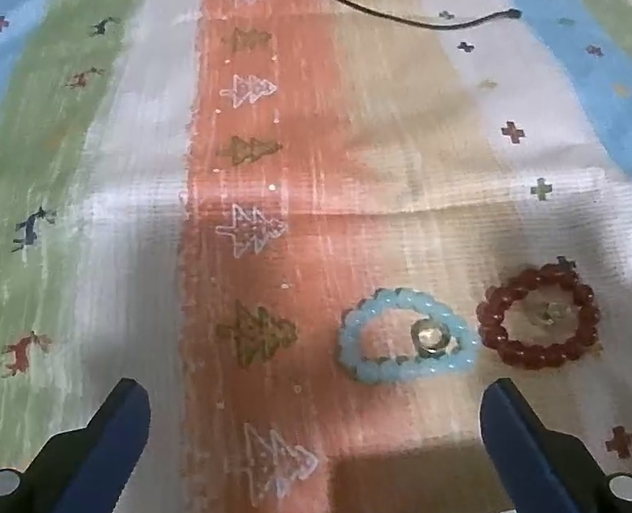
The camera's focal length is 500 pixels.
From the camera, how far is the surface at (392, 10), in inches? Around 16.6 in.
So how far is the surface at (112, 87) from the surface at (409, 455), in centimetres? Roughly 34.0 cm.
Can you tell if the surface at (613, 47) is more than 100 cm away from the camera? no
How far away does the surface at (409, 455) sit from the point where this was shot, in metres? I'd say 0.224 m.
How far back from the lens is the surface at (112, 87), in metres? It's roughly 0.357 m from the lens.
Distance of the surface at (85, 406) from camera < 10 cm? no
